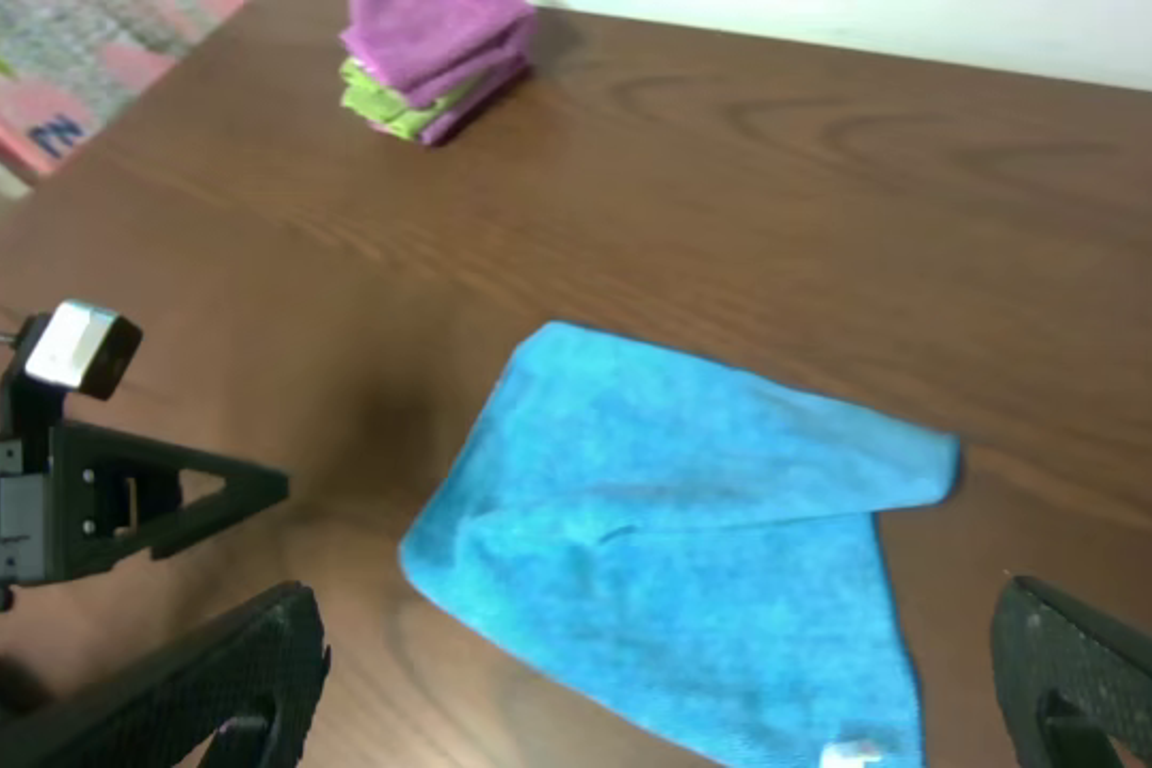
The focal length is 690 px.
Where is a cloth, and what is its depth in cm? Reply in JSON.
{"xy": [641, 536], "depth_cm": 41.5}
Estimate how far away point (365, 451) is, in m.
0.491
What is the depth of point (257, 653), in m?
0.080
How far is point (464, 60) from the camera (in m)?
0.610
